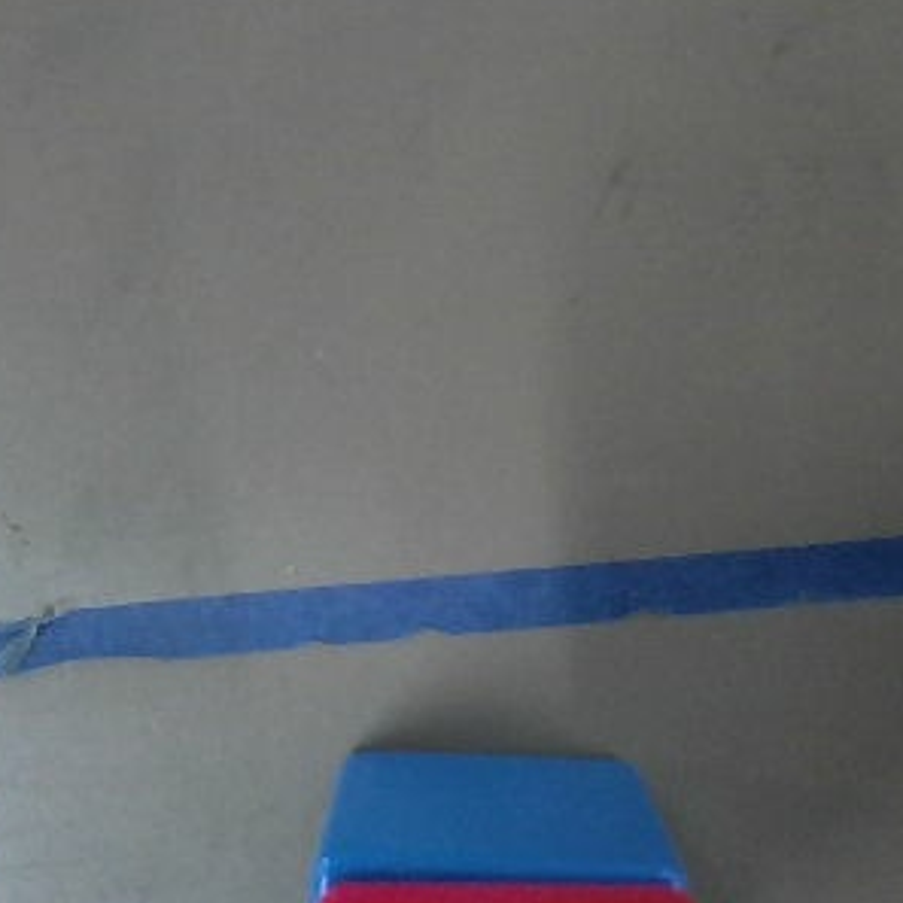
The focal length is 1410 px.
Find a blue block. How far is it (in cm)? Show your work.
Location: (418, 813)
Endpoints: (326, 827), (654, 813)
Size in pixels = √((654 − 326)² + (827 − 813)²) = 328 px
Physical size ≈ 4.8 cm
Distance = focal length × physical size ÷ size in pixels = 1410 × 4.8 ÷ 328 = 20.6 cm
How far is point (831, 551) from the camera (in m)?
0.228
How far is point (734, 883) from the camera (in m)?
0.234
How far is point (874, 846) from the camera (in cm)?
23.2
